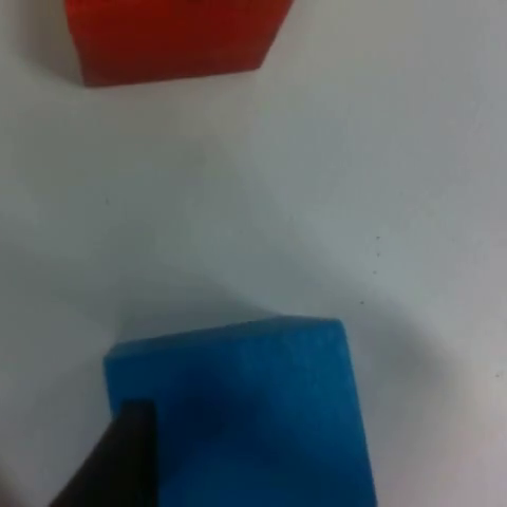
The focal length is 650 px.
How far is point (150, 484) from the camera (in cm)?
10.4
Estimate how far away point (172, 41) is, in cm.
15.2
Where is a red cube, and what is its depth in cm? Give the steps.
Location: (169, 37)
Opposite edges: (73, 43), (273, 43)
Size in pixels = 273 - 73 = 200 px
Physical size ~ 4.9 cm
Distance from the camera = focal length * physical size / size in pixels = 650 * 4.9 / 200 = 15.9 cm
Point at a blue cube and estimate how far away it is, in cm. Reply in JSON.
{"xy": [255, 406], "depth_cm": 12.0}
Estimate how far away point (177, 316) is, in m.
0.171
